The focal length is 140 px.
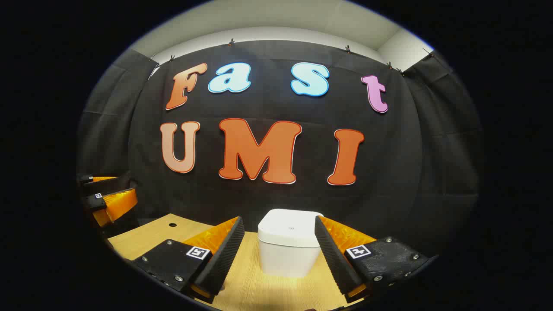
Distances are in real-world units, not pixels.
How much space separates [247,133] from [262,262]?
51.0 cm

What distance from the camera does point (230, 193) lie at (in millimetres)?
571

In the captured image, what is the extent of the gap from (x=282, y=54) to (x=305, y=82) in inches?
9.07

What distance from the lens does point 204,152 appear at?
0.54 metres

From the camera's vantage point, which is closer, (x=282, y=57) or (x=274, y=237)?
(x=274, y=237)

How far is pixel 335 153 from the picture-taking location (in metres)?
0.56

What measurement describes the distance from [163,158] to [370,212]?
45.29 inches

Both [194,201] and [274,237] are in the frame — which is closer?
[274,237]

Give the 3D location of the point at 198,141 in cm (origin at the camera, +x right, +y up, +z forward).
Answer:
(-34.4, 8.6, 53.1)

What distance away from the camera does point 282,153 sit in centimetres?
54.2

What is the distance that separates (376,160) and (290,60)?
702 millimetres

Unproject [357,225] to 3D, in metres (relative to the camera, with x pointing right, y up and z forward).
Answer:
(0.447, -0.422, 0.602)

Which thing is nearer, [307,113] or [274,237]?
[274,237]

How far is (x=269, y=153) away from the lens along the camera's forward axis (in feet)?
1.77

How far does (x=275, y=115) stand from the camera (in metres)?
0.53

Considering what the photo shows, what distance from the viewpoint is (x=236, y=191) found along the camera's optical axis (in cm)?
57.0

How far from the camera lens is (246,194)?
22.52 inches
